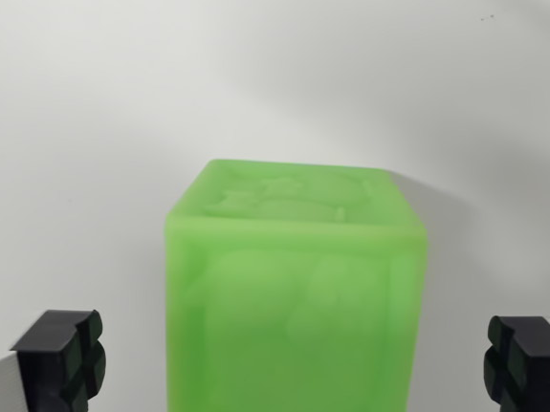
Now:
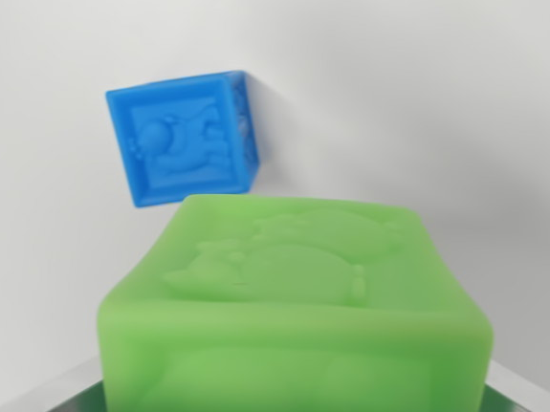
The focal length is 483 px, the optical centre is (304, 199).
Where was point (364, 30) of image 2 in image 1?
out of view
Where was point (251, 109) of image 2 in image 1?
out of view
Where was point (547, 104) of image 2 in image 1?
out of view
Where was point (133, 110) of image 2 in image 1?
out of view
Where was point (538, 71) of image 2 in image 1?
out of view
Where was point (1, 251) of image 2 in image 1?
out of view
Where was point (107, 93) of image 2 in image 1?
out of view
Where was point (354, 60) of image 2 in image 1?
out of view
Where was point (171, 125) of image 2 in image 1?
out of view
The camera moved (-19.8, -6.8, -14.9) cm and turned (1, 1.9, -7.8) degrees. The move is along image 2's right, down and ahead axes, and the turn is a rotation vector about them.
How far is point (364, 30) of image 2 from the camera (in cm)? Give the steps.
In image 1: out of view, so can't triangulate
Estimated depth ≈ 25.2 cm
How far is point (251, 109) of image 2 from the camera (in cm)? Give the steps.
In image 1: out of view, so can't triangulate
Estimated depth ≈ 26.3 cm
